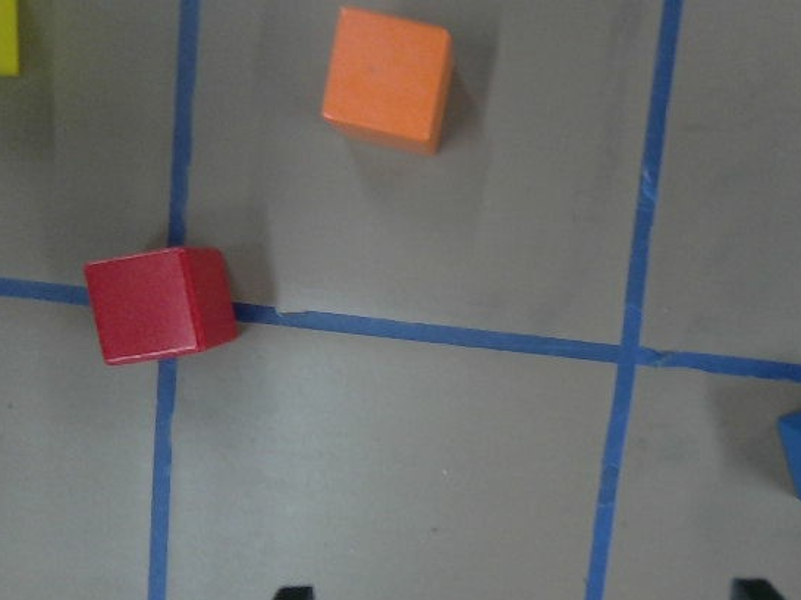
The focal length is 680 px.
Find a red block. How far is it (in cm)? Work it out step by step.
Location: (160, 301)
Edges: (94, 316), (229, 291)
Apparent size = √((229 − 94)² + (316 − 291)²) = 137 px
Physical size ≈ 6.4 cm
Depth = focal length × physical size ÷ apparent size = 680 × 6.4 ÷ 137 = 31.8 cm
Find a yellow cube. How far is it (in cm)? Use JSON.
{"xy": [3, 37], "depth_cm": 33.4}
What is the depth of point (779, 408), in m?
0.371
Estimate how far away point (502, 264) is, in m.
0.361
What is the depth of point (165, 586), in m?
0.386
